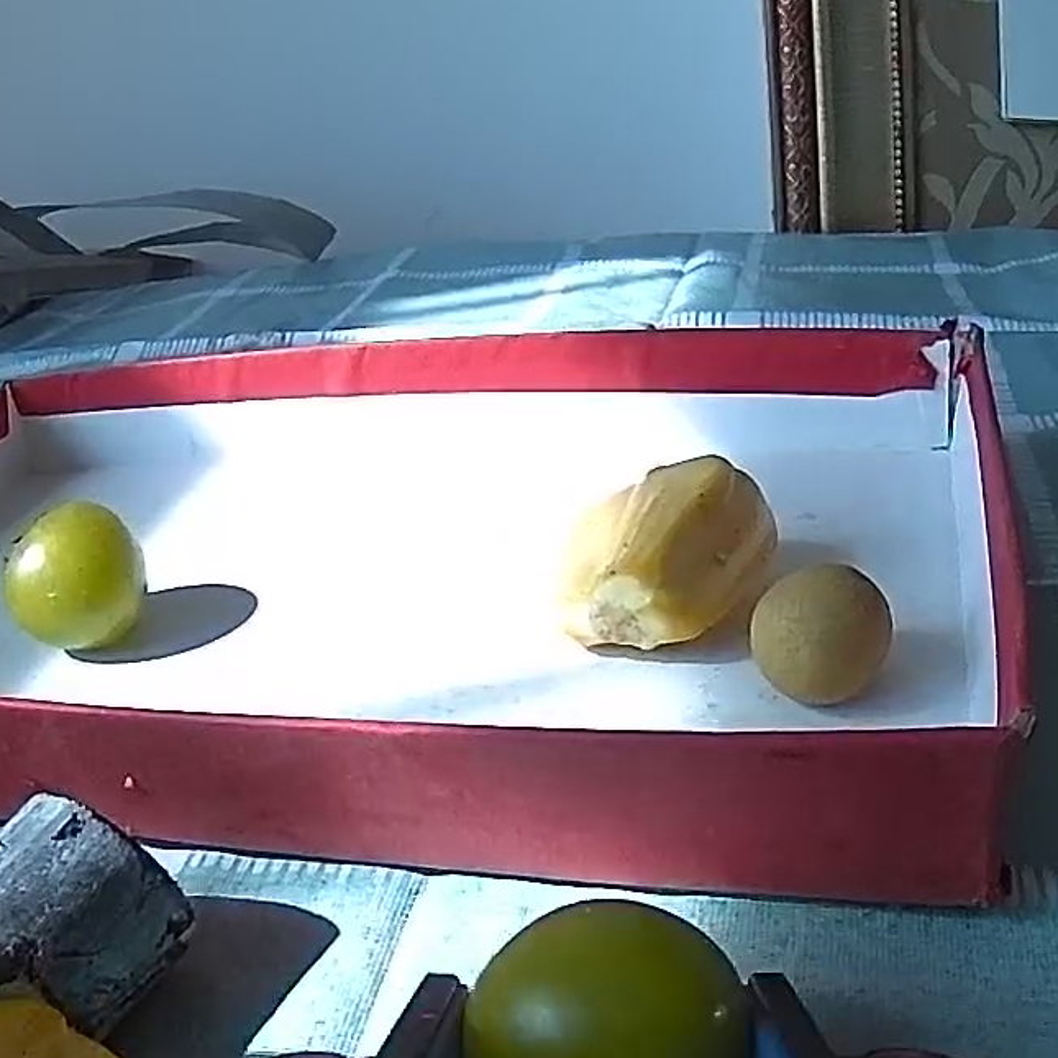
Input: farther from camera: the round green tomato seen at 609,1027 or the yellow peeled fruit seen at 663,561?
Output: the yellow peeled fruit
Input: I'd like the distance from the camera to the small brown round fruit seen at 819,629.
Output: 22.6 centimetres
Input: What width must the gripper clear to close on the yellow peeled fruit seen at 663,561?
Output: 5.1 centimetres
